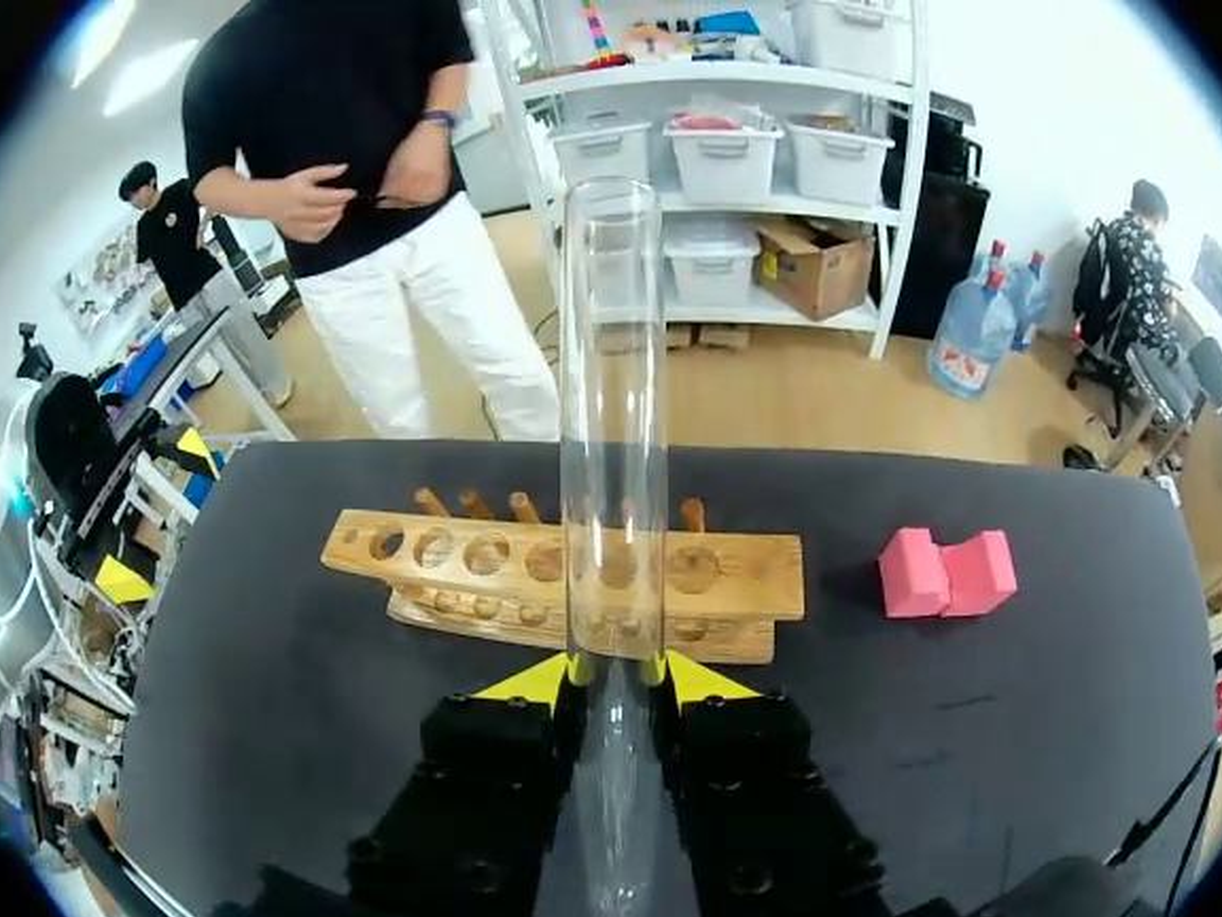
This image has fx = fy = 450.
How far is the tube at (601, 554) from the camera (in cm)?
10.0
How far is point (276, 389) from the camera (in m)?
1.816
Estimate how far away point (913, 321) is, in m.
1.412
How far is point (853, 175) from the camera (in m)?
0.897
